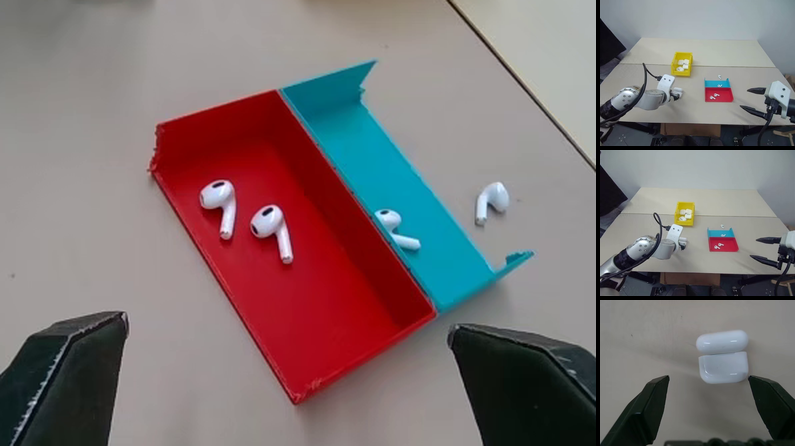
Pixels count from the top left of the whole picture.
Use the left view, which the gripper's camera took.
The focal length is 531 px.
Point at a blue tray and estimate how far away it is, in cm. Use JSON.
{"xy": [370, 144], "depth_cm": 32.3}
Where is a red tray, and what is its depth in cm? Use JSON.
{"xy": [350, 322], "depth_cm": 26.5}
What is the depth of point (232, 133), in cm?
28.9
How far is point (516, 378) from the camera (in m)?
0.081
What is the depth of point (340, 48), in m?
0.360
